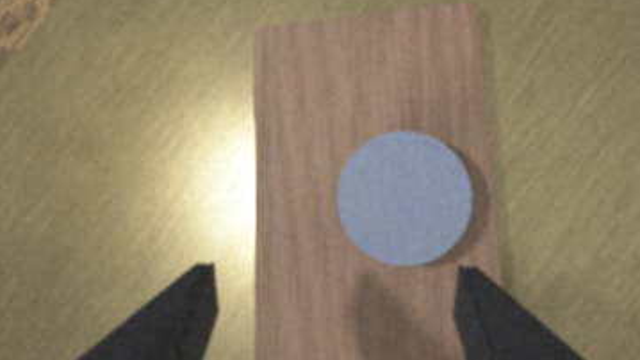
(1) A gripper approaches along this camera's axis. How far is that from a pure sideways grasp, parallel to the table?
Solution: 74 deg
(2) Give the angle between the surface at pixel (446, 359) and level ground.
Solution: 0 deg
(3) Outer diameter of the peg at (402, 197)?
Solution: 4.6 cm
